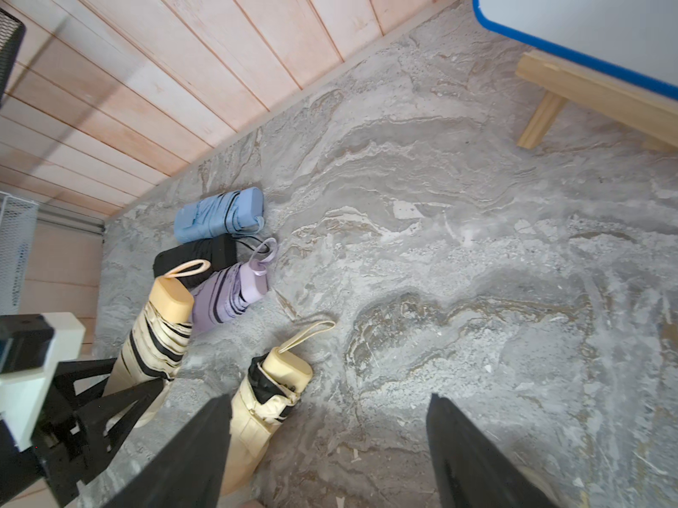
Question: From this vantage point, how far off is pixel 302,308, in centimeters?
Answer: 35.9

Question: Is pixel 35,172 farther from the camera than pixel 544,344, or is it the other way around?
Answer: pixel 35,172

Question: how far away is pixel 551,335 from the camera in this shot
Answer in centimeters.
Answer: 24.0

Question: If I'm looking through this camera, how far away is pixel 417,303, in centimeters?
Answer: 29.5

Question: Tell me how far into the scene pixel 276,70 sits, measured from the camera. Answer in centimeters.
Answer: 41.8

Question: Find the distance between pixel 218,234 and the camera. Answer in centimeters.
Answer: 41.7

